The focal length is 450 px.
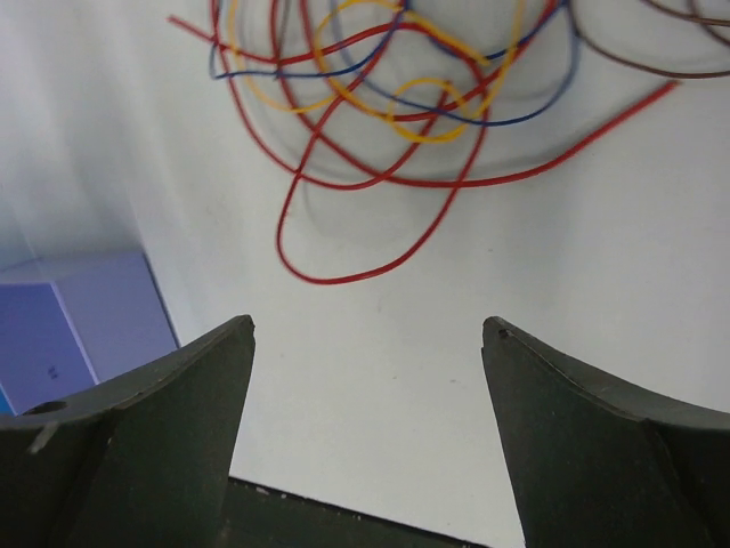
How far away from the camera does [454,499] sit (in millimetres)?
309

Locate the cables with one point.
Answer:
(388, 109)

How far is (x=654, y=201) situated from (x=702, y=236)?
0.025 m

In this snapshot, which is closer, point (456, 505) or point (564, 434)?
point (564, 434)

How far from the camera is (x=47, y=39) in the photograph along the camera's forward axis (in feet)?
1.055

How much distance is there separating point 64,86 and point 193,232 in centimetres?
14.9

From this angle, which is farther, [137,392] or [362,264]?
[362,264]

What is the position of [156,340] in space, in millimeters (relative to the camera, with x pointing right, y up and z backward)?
(-176, -52, -365)

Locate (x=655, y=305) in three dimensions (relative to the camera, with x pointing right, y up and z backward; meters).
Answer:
(0.134, -0.013, -0.207)

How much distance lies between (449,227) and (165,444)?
0.600 ft

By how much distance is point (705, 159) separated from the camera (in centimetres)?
17.9

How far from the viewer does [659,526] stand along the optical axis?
62 millimetres

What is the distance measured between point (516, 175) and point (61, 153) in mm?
361

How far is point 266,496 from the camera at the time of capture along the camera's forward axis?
0.409 m

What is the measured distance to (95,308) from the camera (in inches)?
12.67

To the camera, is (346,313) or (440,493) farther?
(440,493)

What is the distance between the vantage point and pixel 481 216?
0.749ft

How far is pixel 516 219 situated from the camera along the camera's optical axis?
222 millimetres
